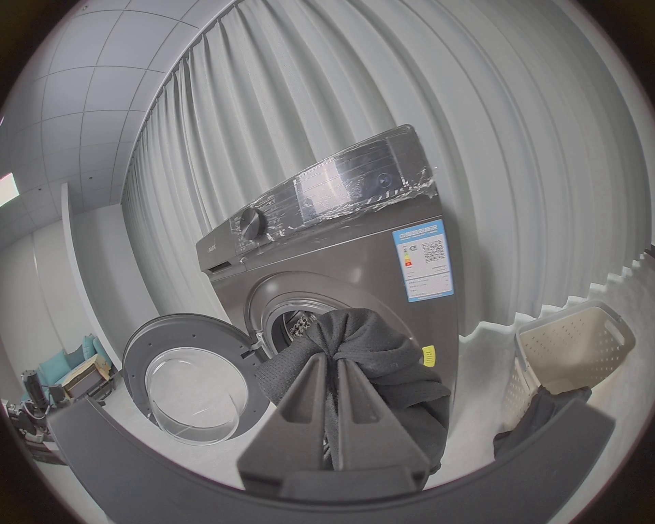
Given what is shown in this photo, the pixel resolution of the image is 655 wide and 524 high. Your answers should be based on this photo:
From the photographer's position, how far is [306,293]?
1.126 ft

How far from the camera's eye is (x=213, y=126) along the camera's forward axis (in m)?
0.881

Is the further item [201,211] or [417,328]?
[201,211]

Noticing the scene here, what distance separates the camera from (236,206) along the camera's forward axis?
1.014 metres

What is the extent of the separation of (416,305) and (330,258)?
0.501 ft

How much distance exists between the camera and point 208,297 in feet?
4.822

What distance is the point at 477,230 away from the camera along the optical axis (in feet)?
2.138

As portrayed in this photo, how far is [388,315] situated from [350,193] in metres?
0.200

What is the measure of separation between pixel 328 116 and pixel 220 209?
2.976ft

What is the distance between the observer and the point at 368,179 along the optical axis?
0.215m

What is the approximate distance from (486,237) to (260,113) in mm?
1352

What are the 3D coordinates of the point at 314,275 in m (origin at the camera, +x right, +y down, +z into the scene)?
(-0.026, 0.025, 0.311)

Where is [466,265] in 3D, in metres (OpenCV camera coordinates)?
(0.594, 0.021, 0.647)

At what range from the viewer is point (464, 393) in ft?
1.592

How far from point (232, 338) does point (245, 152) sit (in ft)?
3.379

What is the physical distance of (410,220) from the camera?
0.705ft

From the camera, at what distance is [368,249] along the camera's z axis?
0.252m

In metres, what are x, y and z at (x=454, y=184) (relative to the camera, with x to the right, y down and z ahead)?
(0.499, -0.305, 0.577)

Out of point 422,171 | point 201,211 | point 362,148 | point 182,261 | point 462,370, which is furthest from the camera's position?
point 182,261

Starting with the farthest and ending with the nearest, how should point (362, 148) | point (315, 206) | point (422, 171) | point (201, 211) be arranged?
point (201, 211) → point (315, 206) → point (362, 148) → point (422, 171)

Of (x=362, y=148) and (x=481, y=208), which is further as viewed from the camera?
(x=481, y=208)

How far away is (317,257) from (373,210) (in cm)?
11.7
